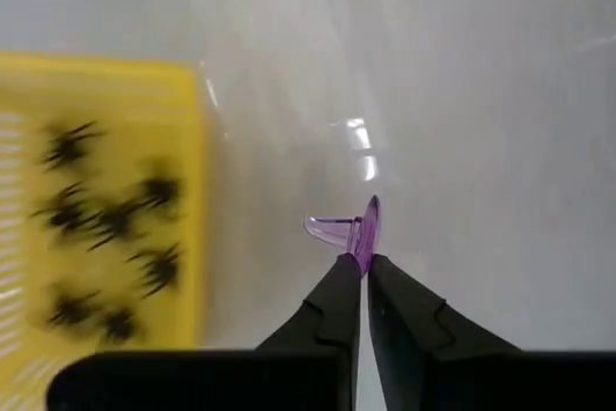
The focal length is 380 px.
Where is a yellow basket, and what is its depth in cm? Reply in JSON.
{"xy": [21, 93], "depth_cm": 16.3}
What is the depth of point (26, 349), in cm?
18.8
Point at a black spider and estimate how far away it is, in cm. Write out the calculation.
Location: (160, 268)
Edges: (152, 250), (165, 287)
Size in the image = sqrt((165 - 152)**2 + (287 - 250)**2) = 39 px
Actual size ~ 2.0 cm
Distance = focal length * actual size / size in the image = 380 * 2.0 / 39 = 19.5 cm
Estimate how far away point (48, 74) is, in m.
0.137
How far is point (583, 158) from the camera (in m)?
0.197
